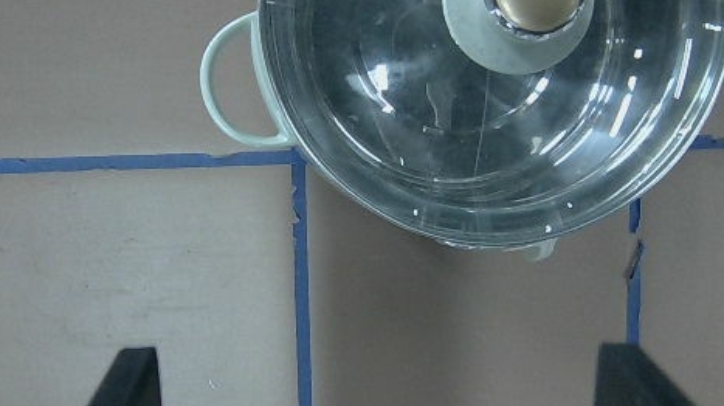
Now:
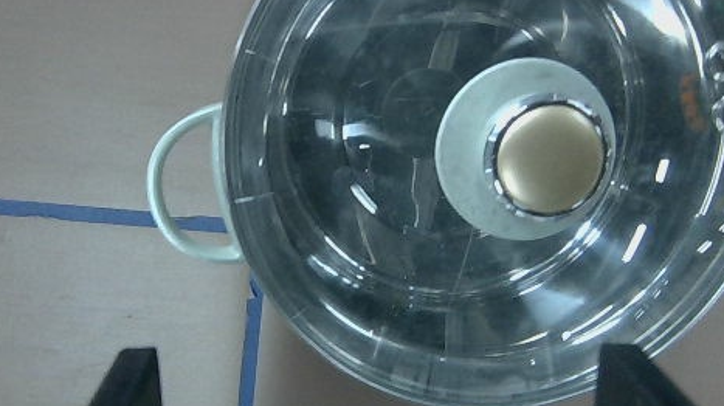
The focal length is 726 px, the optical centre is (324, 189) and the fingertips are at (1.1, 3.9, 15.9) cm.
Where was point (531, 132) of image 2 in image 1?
out of view
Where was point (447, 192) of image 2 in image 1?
[458, 41]
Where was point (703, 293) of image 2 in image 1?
[693, 118]
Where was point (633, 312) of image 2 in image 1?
[637, 147]
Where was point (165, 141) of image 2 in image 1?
[211, 47]
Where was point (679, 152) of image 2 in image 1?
out of view
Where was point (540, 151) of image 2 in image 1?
out of view
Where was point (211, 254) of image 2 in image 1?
[262, 141]
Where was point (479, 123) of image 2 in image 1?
out of view
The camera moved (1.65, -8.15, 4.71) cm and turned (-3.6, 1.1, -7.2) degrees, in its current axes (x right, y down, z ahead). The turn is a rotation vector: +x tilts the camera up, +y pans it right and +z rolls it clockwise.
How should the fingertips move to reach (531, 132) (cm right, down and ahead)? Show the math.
Match in image 1: out of view, so can't triangulate
Depth ≈ 24.7 cm
Right of the camera = (x - centre x) · depth / focal length = (531 - 324) · 24.7 / 726 = 7.0 cm
Down from the camera = (y - centre y) · depth / focal length = (132 - 189) · 24.7 / 726 = -1.9 cm
From the fingertips = (right, down, depth) - fingertips = (7.0, -1.9, 24.7) - (1.1, 3.9, 15.9) = (5.9, -5.8, 8.8) cm
Between the fingers? no
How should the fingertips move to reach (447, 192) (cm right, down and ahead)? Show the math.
Match in image 1: (458, 41)
Lens distortion: small
Without the rotation = (458, 41) rotated by (3.6, -1.1, 7.2) degrees = (466, 11)
Parallax in y = 11 - 192 = -181 px
Pixels from centre = 11 - 189 = -178 px
Depth = (focal length · move down - pixels from centre · move ahead) / parallax = (726 · (-8.15) - (-178) · 4.71) / (-181) = (-5916.9 - (-838.38)) / (-181) = -5078.52 / (-181) = 28.1 cm
Right of the camera = (x - centre x) · depth / focal length = (447 - 324) · 28.1 / 726 = 4.8 cm
Down from the camera = (y - centre y) · depth / focal length = (192 - 189) · 28.1 / 726 = 0.1 cm
From the fingertips = (right, down, depth) - fingertips = (4.8, 0.1, 28.1) - (1.1, 3.9, 15.9) = (3.7, -3.8, 12.2) cm
Between the fingers? no
